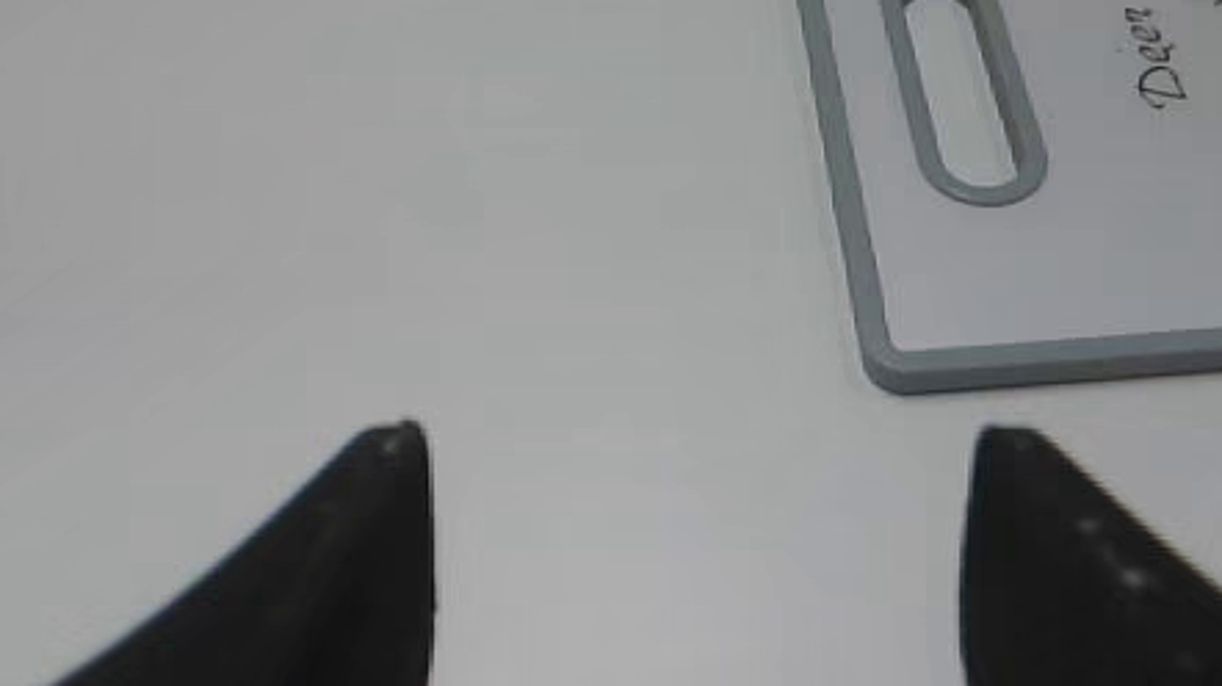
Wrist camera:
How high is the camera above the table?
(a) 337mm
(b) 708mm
(a)
